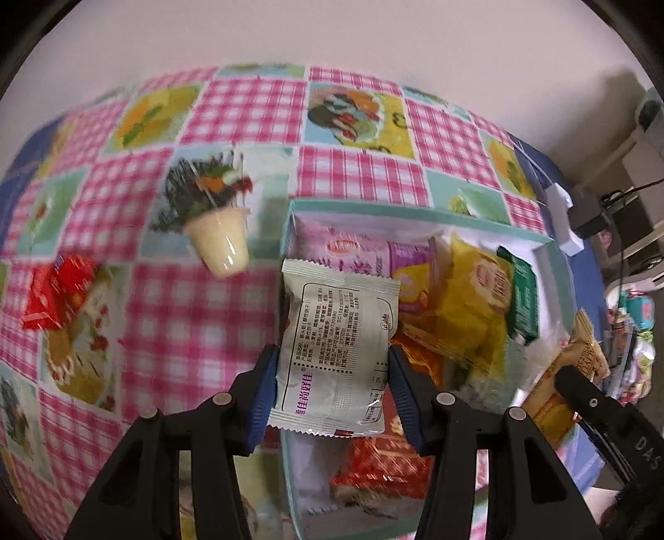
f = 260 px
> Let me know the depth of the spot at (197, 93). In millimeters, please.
about 206 millimeters
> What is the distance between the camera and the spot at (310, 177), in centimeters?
about 19.8 centimeters
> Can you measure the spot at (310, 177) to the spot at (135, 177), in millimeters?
about 168 millimeters
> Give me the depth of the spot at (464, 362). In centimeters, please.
about 13.3 centimeters
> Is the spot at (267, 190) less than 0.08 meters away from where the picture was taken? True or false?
false
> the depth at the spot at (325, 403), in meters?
about 0.099 meters
